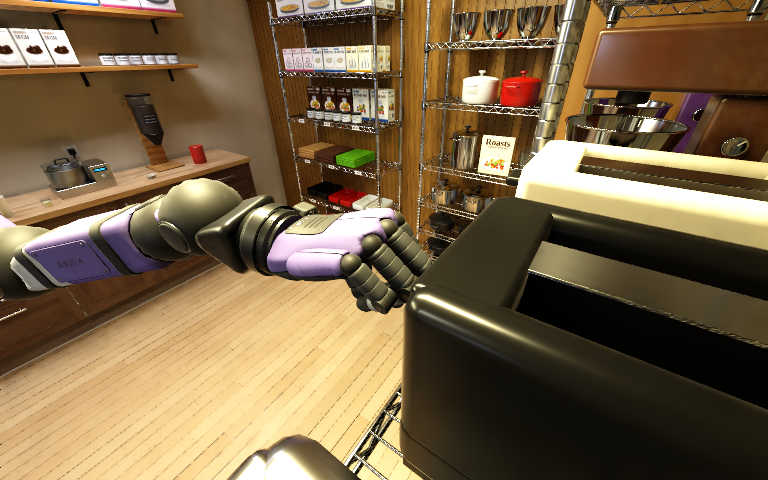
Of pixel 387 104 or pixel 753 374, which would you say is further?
pixel 387 104

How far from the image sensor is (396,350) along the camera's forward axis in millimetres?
1983

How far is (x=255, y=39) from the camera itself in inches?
114.54

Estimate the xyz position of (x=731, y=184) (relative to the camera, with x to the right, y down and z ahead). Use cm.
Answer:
(32.0, -5.1, 27.8)

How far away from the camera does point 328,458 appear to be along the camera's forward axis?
9.4cm

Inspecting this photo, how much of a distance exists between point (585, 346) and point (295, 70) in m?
2.731

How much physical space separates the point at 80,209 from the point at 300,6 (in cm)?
193.5

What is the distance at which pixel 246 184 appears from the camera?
2762 millimetres

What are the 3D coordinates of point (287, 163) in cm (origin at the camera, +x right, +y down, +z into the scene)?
(-110.2, -87.3, 345.5)

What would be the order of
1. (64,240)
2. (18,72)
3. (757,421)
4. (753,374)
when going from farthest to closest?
(18,72) → (64,240) → (753,374) → (757,421)

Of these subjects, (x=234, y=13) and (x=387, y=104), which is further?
(x=234, y=13)

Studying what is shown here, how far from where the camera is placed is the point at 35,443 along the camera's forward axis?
5.023ft

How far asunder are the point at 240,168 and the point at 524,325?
294.2cm

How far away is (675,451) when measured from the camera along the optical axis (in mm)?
101

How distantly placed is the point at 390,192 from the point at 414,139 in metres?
0.549

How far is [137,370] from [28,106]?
1803mm

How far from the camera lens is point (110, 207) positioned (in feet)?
6.569

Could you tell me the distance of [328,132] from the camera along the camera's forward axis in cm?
288.6

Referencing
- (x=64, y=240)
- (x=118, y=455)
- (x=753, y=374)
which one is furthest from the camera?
(x=118, y=455)

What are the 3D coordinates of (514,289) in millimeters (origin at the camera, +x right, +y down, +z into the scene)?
(67, 26, 156)

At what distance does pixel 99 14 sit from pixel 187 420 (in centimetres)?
260.6

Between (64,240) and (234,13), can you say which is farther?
(234,13)

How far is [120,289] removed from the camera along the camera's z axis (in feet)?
7.184
